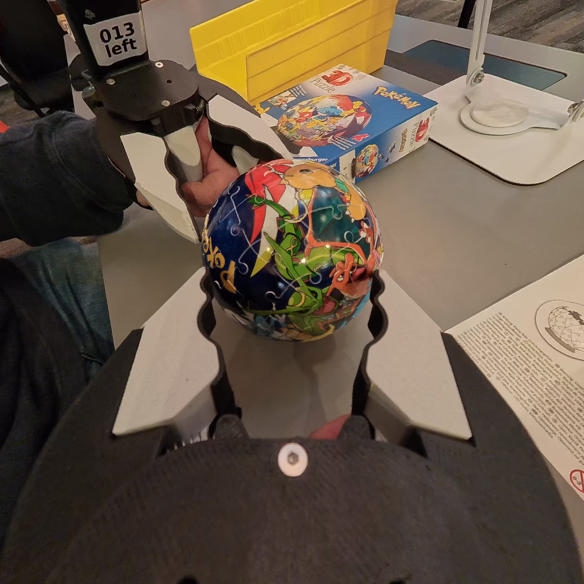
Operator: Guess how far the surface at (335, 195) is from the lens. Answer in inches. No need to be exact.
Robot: 5 in
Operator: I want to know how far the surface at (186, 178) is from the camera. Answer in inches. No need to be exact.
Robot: 9 in
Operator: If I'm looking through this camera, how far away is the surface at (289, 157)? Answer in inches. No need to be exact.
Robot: 7 in
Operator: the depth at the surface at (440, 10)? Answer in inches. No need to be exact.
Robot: 87 in
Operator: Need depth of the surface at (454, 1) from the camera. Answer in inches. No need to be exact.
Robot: 88 in
